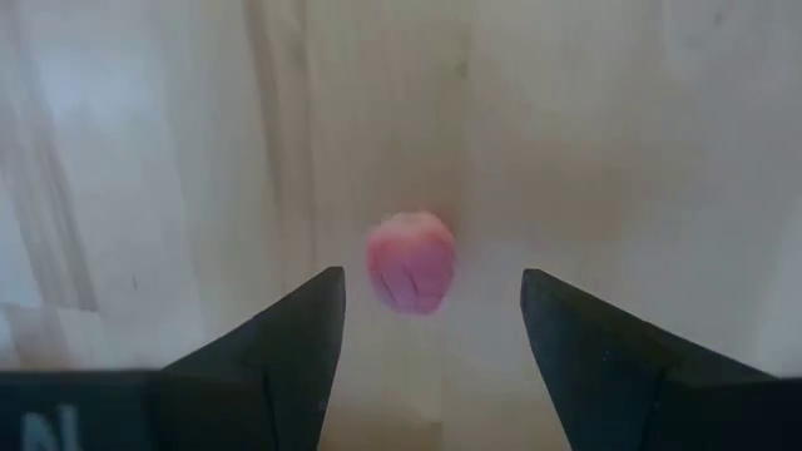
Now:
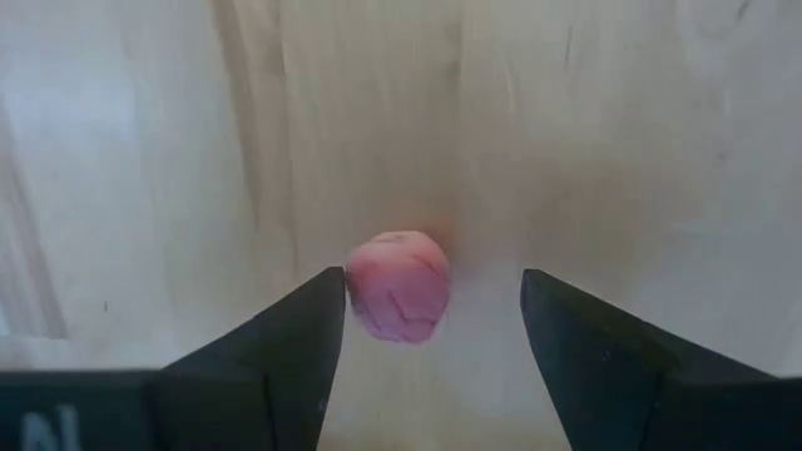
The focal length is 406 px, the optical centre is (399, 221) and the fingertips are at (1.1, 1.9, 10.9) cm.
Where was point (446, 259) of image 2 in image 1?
[453, 238]
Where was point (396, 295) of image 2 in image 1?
[410, 269]
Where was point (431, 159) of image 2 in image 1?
[439, 150]
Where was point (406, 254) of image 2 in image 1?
[418, 233]
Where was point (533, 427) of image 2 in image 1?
[528, 394]
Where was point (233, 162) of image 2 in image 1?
[257, 151]
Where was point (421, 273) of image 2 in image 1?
[431, 251]
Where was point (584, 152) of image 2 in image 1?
[578, 146]
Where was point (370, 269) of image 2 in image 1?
[387, 246]
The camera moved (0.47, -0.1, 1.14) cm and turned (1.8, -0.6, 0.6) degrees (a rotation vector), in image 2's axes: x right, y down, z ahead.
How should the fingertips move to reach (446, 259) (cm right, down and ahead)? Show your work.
Match in image 1: (453, 238)
Lens distortion: small
With the camera's turn undone = (453, 238) rotated by (-1.8, 0.6, -0.6) degrees = (458, 250)
Disparity in x = 458 - 446 = 12 px
Pixels from centre = 458 - 399 = 59 px
Depth = (focal length * move right - pixels from centre * move ahead) / disparity = (406 * 0.47 - 59 * 1.14) / 12 = (190.82 - 67.26) / 12 = 123.56 / 12 = 10.3 cm
Right of the camera = (x - centre x) * depth / focal length = (446 - 399) * 10.3 / 406 = 1.2 cm
Down from the camera = (y - centre y) * depth / focal length = (259 - 221) * 10.3 / 406 = 1.0 cm
Offset = (right, down, depth) - fingertips = (1.2, 1.0, 10.3) - (1.1, 1.9, 10.9) = (0.1, -0.9, -0.6) cm
Would closing now pinch that exact spot? maybe
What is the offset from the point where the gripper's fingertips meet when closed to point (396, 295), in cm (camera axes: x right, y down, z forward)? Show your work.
Match in image 1: (410, 269)
Lens distortion: small
With the camera's turn undone = (410, 269) rotated by (-1.8, 0.6, -0.6) degrees = (415, 282)
Disparity in x = 415 - 396 = 19 px
Pixels from centre = 415 - 399 = 16 px
Depth = (focal length * move right - pixels from centre * move ahead) / disparity = (406 * 0.47 - 16 * 1.14) / 19 = (190.82 - 18.24) / 19 = 172.58 / 19 = 9.1 cm
Right of the camera = (x - centre x) * depth / focal length = (396 - 399) * 9.1 / 406 = -0.1 cm
Down from the camera = (y - centre y) * depth / focal length = (295 - 221) * 9.1 / 406 = 1.7 cm
Offset = (right, down, depth) - fingertips = (-0.1, 1.7, 9.1) - (1.1, 1.9, 10.9) = (-1.2, -0.2, -1.8) cm
Would closing now pinch that exact spot? yes
